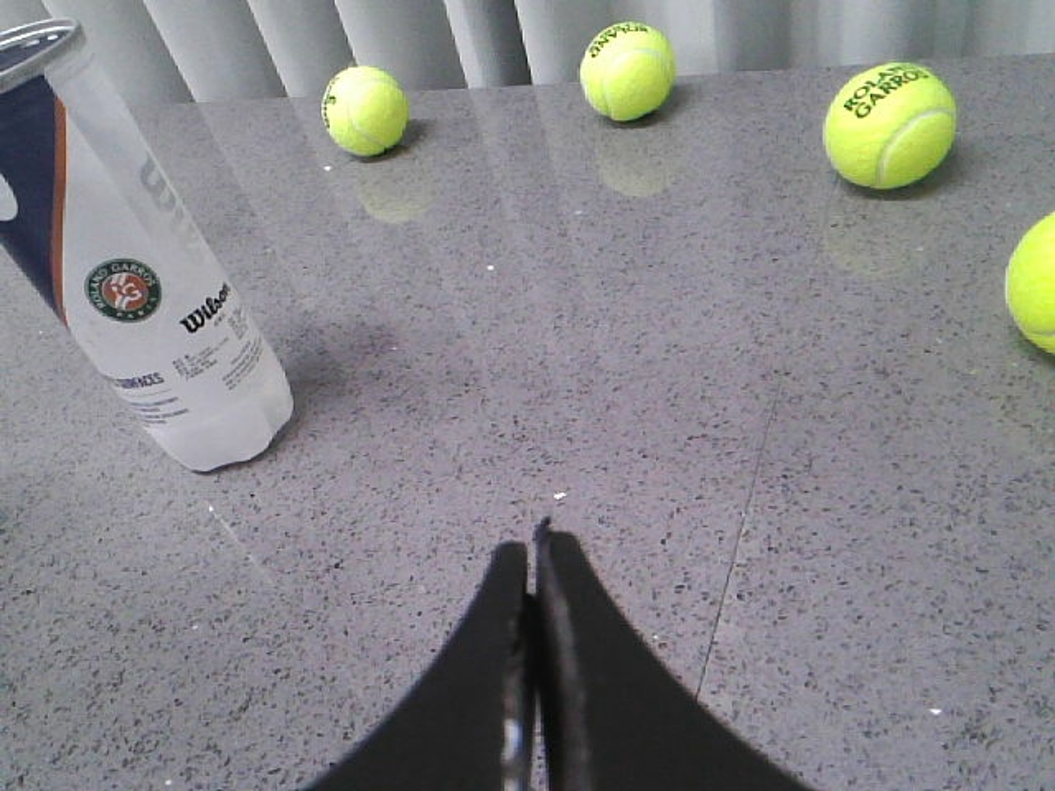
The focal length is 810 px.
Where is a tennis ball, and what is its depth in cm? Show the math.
Location: (892, 116)
Endpoints: (889, 63), (889, 188)
Apparent size = 188 − 63 = 125 px
Real size ≈ 6.7 cm
Depth = focal length × real size / apparent size = 810 × 6.7 / 125 = 43.4 cm
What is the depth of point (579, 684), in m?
0.077
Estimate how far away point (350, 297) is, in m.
0.534
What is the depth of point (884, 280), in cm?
42.0
